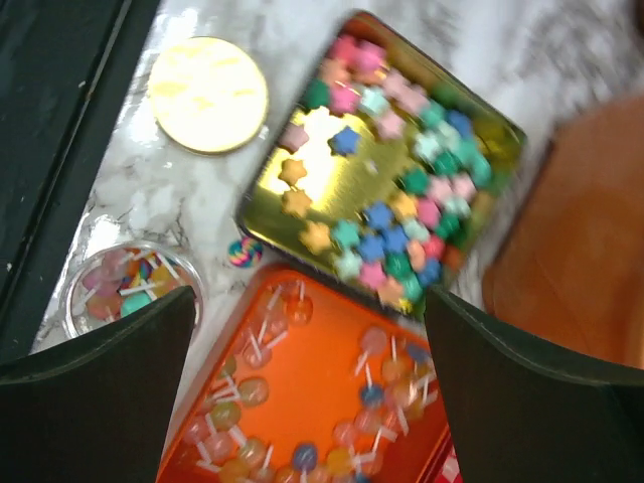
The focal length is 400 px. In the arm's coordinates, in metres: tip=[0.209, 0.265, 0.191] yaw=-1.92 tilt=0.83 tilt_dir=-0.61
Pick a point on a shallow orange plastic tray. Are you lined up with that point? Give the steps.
Shallow orange plastic tray: at (314, 386)
Where the gripper would land if it went straight down: (259, 253)
Error right in the picture ≈ 0.044 m
Error up in the picture ≈ -0.115 m
Picture right, in the arm's axes = (cos(yaw), sin(yaw)) = (cos(-1.92), sin(-1.92)) = (-0.342, -0.940)
Picture up, in the arm's axes = (-sin(yaw), cos(yaw)) = (0.940, -0.342)
Move = error right · picture right + error up · picture up = 0.044 · (-0.342, -0.940) + (-0.115) · (0.940, -0.342) = (-0.123, -0.002) m
Goal = tip + move = (0.209, 0.265) + (-0.123, -0.002) = (0.086, 0.263) m
Length of the move = √((-0.123)² + (-0.002)²) = 0.123 m
Lined up (within 0.02 m)? 0.123 ≥ 0.02, so no
